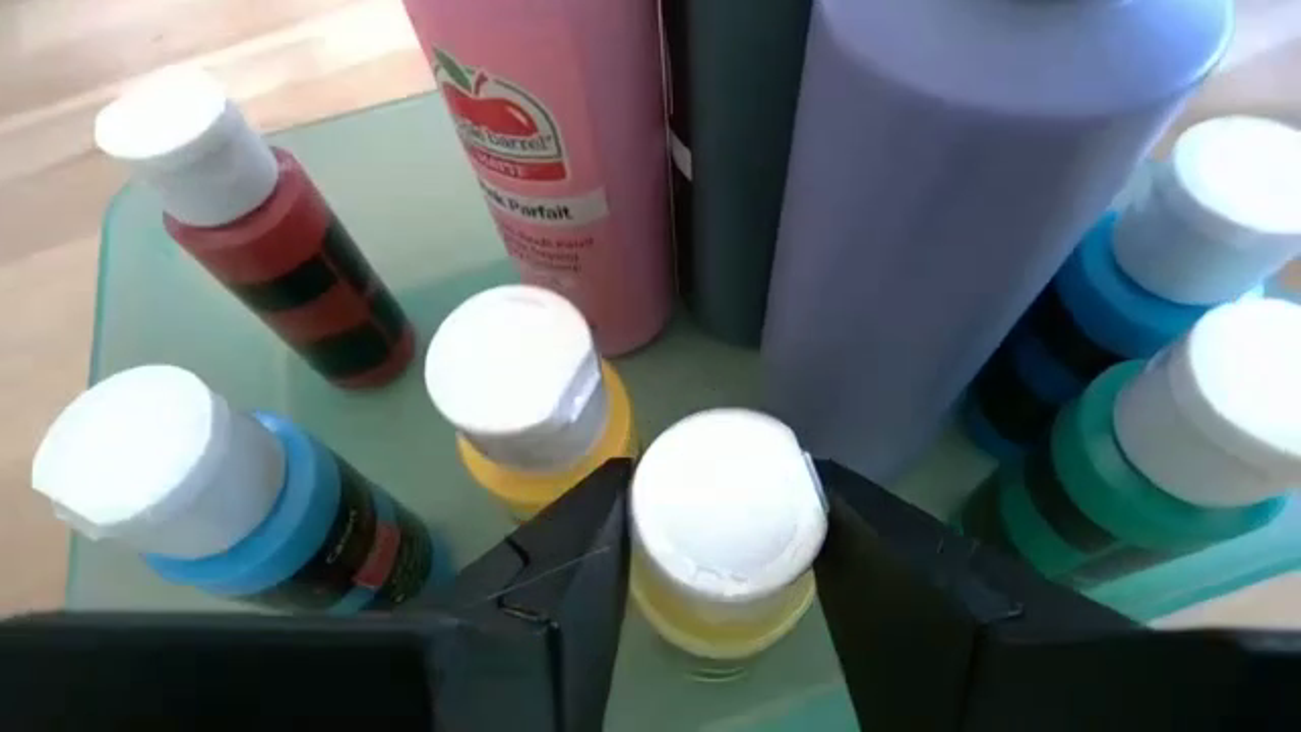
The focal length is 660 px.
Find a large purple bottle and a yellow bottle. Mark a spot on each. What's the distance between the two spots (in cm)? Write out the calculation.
Large purple bottle: at (974, 204), depth ≈ 8.6 cm
Yellow bottle: at (726, 533), depth ≈ 8.8 cm
Offset across the image ≈ 5.4 cm
Depth offset = 8.8 − 8.6 = 0.2 cm
Total distance = √(offset across the image² + depth offset²) = √(5.4² + 0.2²) = 5.4 cm
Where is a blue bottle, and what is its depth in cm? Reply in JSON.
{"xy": [204, 499], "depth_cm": 10.2}
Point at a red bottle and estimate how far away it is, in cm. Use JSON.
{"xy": [275, 232], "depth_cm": 15.7}
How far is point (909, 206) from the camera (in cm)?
8.9
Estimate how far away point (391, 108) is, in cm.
28.6
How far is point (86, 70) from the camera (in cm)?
31.0
